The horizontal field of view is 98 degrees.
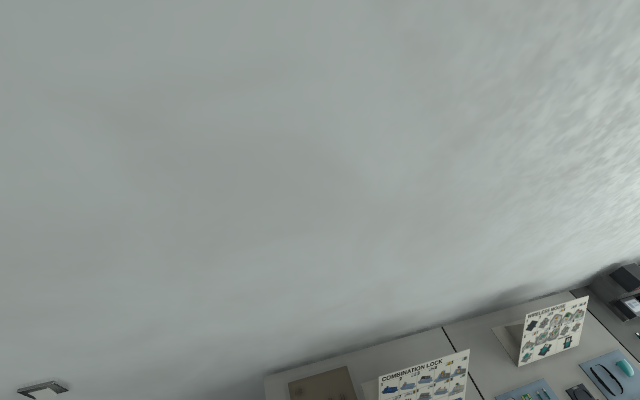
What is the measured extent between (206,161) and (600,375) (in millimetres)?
2059

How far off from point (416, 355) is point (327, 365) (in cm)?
44.6

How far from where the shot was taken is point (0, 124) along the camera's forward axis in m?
0.34

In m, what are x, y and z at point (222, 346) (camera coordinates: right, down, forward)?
(-0.333, 0.500, 0.953)

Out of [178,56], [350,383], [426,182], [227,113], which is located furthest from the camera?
[350,383]

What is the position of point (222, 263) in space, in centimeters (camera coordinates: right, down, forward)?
(-22.5, 14.6, 64.4)

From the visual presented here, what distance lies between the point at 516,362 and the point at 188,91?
1.82 meters

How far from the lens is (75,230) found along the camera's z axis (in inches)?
18.65

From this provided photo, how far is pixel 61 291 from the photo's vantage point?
0.56 meters

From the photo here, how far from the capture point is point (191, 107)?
389mm

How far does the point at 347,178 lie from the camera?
56.7cm

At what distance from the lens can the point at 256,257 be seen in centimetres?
66.4

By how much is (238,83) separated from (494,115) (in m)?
0.49

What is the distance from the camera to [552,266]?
1.37 m

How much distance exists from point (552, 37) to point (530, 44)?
0.136 feet

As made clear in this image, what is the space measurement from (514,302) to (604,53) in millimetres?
1558

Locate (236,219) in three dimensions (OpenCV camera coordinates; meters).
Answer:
(-0.168, 0.039, 0.560)

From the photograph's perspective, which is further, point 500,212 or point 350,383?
point 350,383

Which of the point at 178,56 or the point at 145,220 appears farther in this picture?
the point at 145,220

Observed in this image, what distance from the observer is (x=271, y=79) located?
1.288 feet

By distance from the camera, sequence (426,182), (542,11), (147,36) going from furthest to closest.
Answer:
1. (426,182)
2. (542,11)
3. (147,36)

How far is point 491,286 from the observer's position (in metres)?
1.32

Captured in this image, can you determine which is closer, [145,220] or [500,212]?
[145,220]
